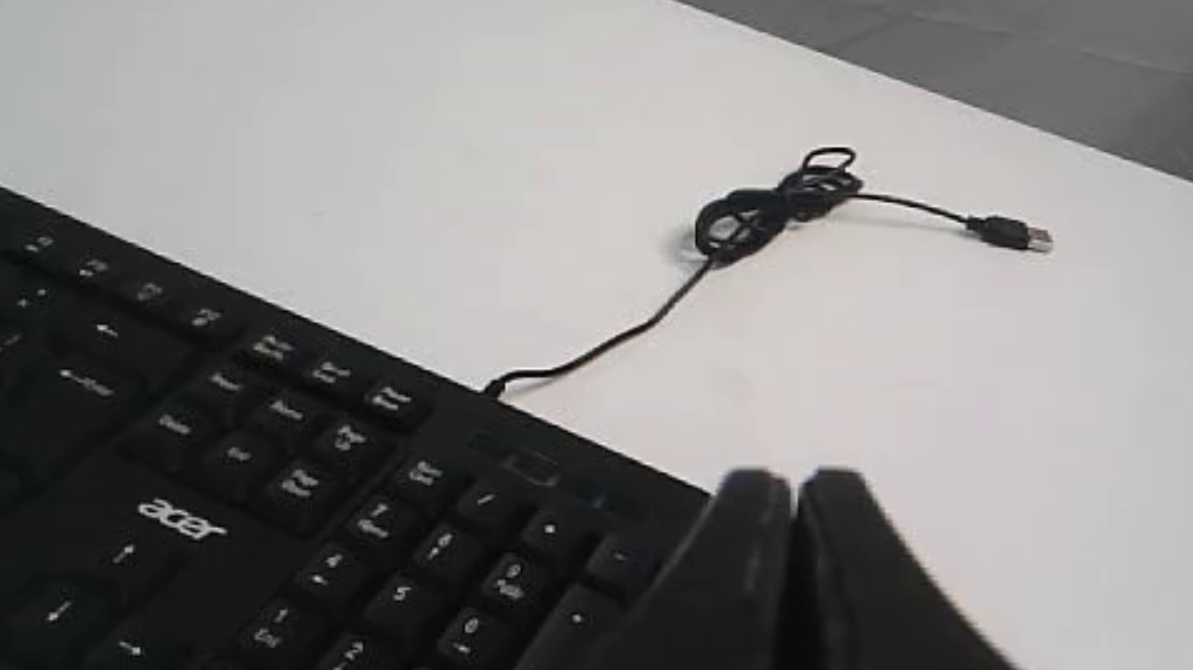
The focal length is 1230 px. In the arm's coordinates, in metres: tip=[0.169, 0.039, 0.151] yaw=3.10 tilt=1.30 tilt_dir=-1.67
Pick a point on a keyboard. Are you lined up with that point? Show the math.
Keyboard: at (251, 531)
Where the gripper would land if lowered straight down: below the image
Offset right in the image ≈ -0.093 m
Offset up in the image ≈ 0.129 m
Image right, in the arm's axes = (cos(yaw), sin(yaw)) = (cos(3.10), sin(3.10)) = (-0.999, 0.042)
Image up, in the arm's axes = (-sin(yaw), cos(yaw)) = (-0.042, -0.999)
Move = offset right × image right + offset up × image up = -0.093 × (-0.999, 0.042) + 0.129 × (-0.042, -0.999) = (0.087, -0.133) m
Target = tip + move = (0.169, 0.039) + (0.087, -0.133) = (0.256, -0.094) m
Distance to move = √(0.087² + (-0.133)²) = 0.159 m
Lined up (within 0.02 m)? 0.159 ≥ 0.02, so no
